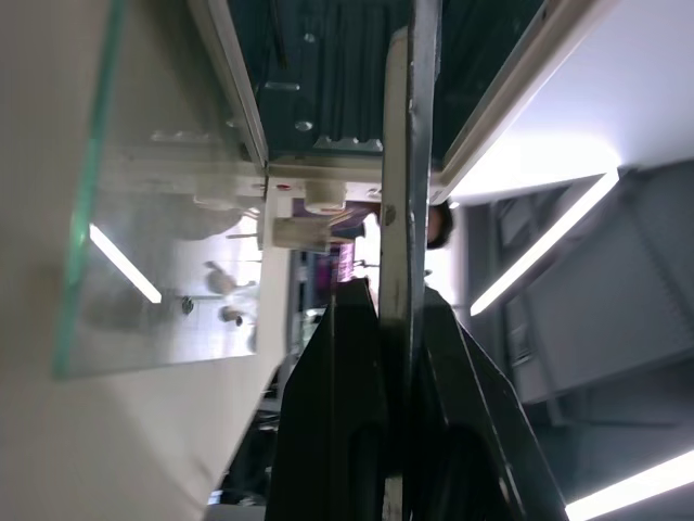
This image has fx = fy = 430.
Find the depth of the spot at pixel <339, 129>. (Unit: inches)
14.6 inches

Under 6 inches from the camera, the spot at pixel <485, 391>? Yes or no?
Yes

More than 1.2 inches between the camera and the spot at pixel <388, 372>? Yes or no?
Yes

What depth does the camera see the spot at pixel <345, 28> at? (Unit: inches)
13.8 inches

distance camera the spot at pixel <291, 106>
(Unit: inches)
14.2 inches

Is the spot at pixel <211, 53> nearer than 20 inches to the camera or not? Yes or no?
Yes

